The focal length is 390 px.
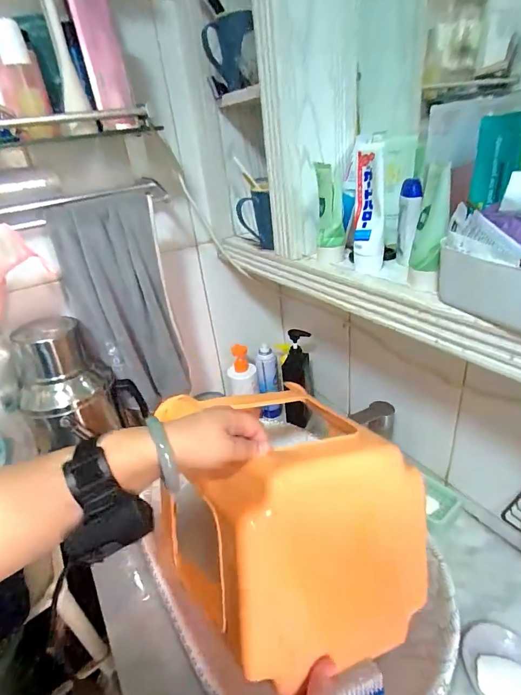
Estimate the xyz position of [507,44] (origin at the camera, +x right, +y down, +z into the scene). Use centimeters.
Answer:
(73.8, -90.4, 116.1)

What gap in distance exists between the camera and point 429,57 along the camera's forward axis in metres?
0.82

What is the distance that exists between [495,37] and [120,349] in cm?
136.8

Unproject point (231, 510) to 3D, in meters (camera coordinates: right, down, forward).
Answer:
(-0.029, 0.161, 0.383)

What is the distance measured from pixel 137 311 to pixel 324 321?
0.36 metres

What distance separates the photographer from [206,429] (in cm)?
37.0

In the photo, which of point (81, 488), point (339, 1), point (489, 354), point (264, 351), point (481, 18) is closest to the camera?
point (81, 488)

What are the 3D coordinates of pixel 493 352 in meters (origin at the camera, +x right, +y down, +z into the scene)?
(0.228, 0.005, 0.381)

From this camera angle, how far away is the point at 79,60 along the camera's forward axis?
1.762ft

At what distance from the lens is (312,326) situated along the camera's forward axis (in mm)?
828

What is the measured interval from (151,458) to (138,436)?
23 mm

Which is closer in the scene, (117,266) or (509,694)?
(509,694)

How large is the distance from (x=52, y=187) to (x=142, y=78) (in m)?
0.30

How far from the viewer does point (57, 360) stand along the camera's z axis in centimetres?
60.1

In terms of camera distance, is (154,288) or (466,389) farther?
(154,288)

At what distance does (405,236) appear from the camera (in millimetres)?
506

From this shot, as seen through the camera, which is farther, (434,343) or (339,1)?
(339,1)

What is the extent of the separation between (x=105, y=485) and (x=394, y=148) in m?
0.59

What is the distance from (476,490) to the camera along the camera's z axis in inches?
26.91

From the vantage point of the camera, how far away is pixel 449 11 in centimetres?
101.7

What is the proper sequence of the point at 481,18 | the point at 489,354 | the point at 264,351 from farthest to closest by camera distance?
the point at 481,18 → the point at 264,351 → the point at 489,354

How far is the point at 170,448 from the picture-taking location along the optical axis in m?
0.36

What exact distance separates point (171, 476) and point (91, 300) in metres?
0.38
